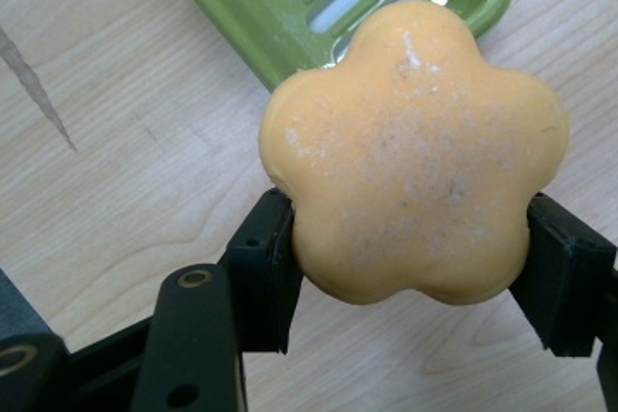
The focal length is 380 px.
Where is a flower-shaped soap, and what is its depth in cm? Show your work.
Position in the image: (415, 137)
Endpoints: (317, 285), (488, 65)
Apparent span = √((488 - 317)² + (285 - 65)²) = 279 px
True span ≈ 5.8 cm
Distance from the camera = focal length × true span / apparent span = 380 × 5.8 / 279 = 7.9 cm
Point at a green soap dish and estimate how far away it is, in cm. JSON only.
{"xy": [288, 35], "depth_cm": 14.9}
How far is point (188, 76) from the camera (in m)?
0.167
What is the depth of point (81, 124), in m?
0.174
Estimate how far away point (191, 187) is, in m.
0.174
